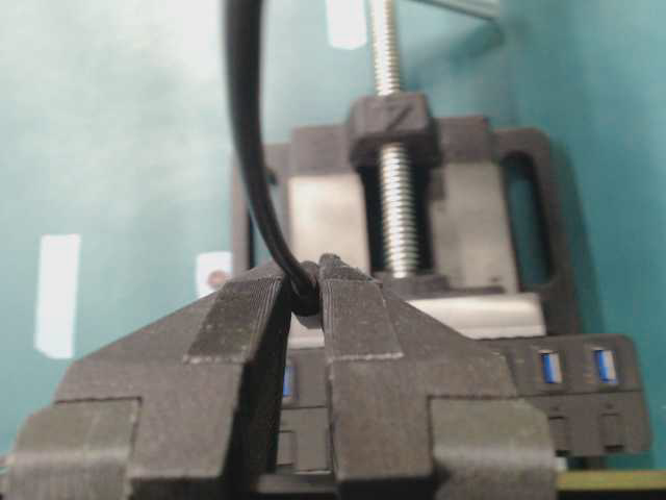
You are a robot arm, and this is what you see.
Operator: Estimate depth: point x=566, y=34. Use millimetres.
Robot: About 369 millimetres
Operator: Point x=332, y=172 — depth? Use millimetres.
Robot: About 320 millimetres
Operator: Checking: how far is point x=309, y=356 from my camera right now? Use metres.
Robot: About 0.263 metres
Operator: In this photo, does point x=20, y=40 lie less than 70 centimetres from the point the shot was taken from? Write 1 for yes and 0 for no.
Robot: 1
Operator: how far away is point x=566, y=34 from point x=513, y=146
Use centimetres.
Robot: About 8.0 centimetres
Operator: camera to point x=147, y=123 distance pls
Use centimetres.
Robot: About 36.1 centimetres
